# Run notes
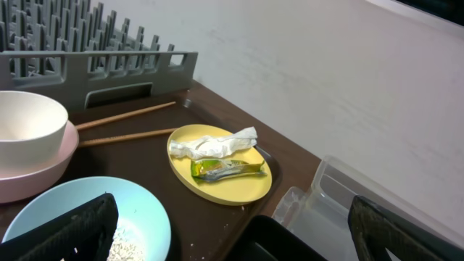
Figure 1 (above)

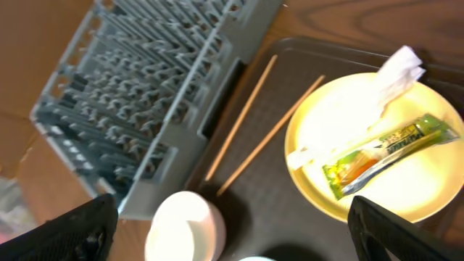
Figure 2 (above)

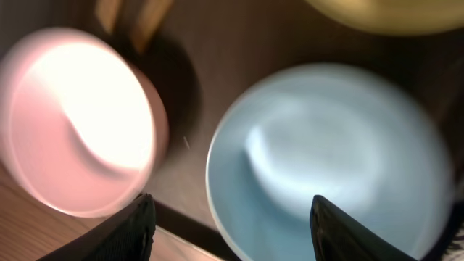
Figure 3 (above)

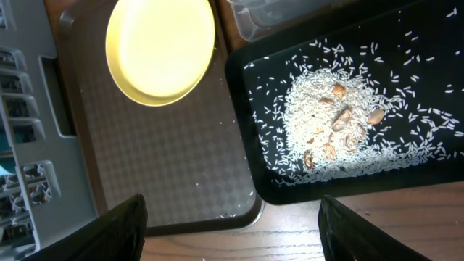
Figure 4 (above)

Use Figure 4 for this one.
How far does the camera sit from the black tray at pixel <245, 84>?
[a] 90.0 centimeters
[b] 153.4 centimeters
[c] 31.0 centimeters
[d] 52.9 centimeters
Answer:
[c] 31.0 centimeters
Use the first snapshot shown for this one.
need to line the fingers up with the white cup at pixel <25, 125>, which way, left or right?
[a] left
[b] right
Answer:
[a] left
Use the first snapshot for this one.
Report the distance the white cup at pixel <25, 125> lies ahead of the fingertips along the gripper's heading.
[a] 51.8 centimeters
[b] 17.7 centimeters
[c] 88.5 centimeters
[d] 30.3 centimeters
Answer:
[b] 17.7 centimeters
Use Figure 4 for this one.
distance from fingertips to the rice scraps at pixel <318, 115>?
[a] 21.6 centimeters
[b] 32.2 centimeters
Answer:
[a] 21.6 centimeters
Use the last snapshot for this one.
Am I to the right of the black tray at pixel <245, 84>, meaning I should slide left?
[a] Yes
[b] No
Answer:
[b] No
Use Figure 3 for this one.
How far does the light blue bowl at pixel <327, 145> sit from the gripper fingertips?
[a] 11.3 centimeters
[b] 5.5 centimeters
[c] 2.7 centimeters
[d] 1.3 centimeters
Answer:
[a] 11.3 centimeters
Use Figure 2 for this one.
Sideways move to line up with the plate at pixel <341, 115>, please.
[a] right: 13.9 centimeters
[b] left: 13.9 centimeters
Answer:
[a] right: 13.9 centimeters
